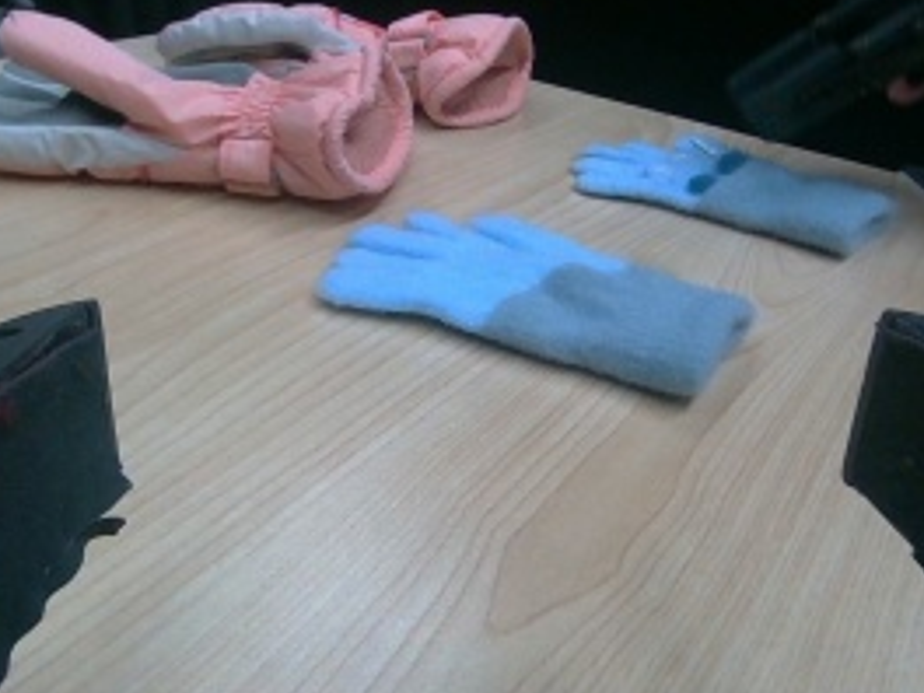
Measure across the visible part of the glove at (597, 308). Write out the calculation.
Physical size ≈ 13.4 cm
Opposite edges: (349, 241), (734, 345)
Size in the image = sqrt((734 - 349)^2 + (345 - 241)^2) = 399 px
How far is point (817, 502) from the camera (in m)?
0.186
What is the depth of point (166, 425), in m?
0.197
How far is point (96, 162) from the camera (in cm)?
31.3
